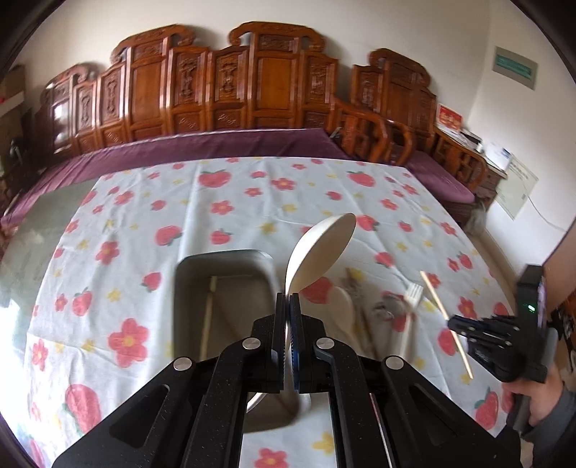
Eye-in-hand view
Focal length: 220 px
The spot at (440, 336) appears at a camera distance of 27.1 cm.
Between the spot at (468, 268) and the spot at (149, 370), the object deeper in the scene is the spot at (468, 268).
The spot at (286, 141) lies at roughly 94.8 cm from the camera.
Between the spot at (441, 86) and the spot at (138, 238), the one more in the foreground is the spot at (138, 238).
